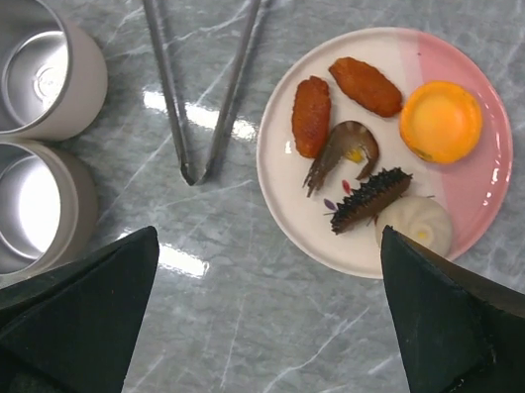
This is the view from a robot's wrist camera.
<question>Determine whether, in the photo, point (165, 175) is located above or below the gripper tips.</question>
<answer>In the photo, point (165, 175) is above the gripper tips.</answer>
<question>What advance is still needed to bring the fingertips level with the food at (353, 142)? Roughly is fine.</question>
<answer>Close to 16 cm.</answer>
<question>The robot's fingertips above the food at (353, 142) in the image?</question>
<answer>Nope.</answer>
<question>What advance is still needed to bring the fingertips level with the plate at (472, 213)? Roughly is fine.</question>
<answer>Close to 11 cm.</answer>
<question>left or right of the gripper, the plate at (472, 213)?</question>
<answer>Right, no doubt.</answer>
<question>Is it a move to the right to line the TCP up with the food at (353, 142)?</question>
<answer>Yep.</answer>
